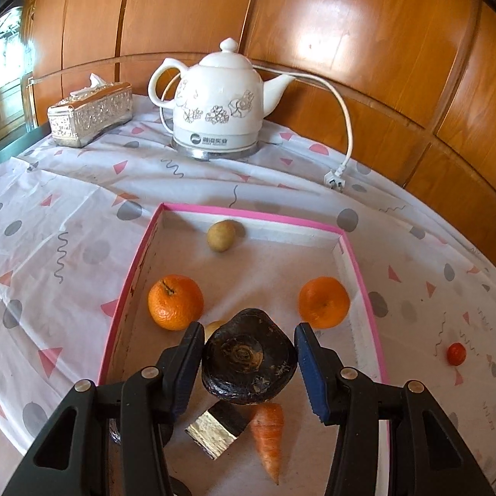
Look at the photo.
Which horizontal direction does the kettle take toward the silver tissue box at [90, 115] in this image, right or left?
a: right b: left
b
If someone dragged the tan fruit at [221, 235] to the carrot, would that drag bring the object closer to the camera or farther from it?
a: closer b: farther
a
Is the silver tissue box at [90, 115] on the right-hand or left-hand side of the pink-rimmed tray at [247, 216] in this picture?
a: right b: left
b
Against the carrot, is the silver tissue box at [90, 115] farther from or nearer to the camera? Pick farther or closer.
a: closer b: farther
b
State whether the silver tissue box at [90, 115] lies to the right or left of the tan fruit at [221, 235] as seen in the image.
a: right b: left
b
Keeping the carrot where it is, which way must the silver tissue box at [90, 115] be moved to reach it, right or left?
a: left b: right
b
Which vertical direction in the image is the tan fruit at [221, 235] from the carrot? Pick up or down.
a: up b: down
a
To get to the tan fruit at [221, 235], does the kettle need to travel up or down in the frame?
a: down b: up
a
